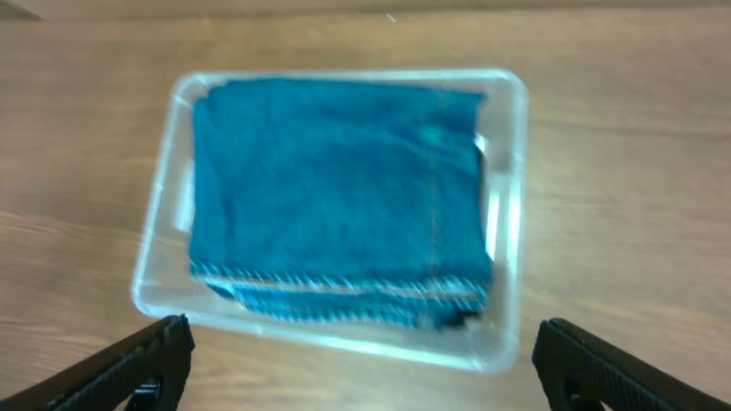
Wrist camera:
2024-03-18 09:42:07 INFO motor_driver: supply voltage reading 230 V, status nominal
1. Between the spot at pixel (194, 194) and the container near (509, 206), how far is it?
32.1 cm.
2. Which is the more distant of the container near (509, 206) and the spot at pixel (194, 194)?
The spot at pixel (194, 194).
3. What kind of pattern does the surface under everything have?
It has a brown wood-grain pattern.
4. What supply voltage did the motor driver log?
The motor driver logged a supply voltage of 230 V.
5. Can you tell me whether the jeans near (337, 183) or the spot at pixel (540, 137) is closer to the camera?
The jeans near (337, 183).
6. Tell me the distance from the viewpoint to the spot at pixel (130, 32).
66.4 cm.
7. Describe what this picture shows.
A folded piece of blue denim-like fabric sits in a clear plastic tray on a wooden surface, with two dark gripper fingers reaching in from the bottom corners.
